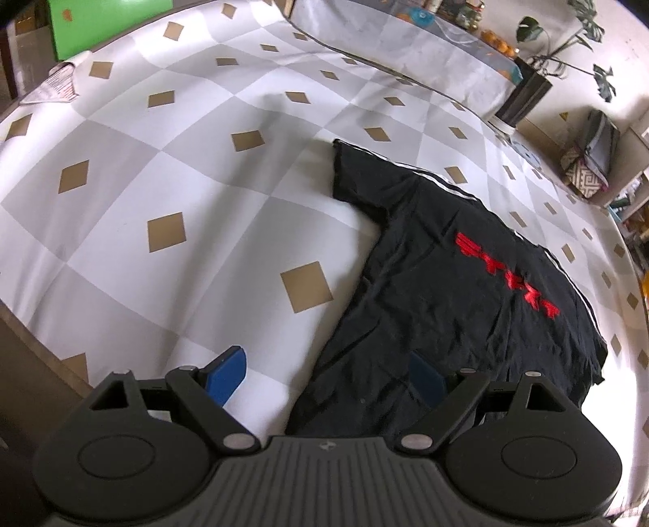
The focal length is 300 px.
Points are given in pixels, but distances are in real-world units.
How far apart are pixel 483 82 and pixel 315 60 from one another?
0.943m

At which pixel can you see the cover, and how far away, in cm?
[182,170], 31.2 cm

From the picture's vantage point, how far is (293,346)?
0.263 m

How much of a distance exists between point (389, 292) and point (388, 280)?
0.044 ft

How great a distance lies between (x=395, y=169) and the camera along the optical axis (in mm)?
389

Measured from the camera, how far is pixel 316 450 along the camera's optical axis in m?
0.060

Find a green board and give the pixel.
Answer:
(100, 24)

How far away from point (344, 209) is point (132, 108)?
0.346 meters

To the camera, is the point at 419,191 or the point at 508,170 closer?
the point at 419,191

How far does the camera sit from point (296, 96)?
47.0cm

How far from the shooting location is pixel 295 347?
0.263 m

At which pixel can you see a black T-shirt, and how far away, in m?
(446, 283), 0.343 m

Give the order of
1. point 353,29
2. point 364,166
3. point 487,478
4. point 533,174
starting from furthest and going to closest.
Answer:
point 353,29
point 533,174
point 364,166
point 487,478

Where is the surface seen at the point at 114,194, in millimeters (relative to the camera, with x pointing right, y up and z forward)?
(-241, 103, 269)

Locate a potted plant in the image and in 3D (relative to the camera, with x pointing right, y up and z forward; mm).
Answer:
[527, 93], at (1084, 1046, 1129)

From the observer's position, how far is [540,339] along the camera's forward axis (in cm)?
35.6

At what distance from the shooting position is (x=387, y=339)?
0.954ft

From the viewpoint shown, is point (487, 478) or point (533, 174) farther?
point (533, 174)

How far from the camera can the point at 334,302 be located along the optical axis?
292 millimetres

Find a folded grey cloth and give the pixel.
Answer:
[56,85]

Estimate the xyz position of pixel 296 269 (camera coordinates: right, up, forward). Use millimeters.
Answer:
(-31, 17, 295)

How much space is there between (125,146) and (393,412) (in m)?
0.435
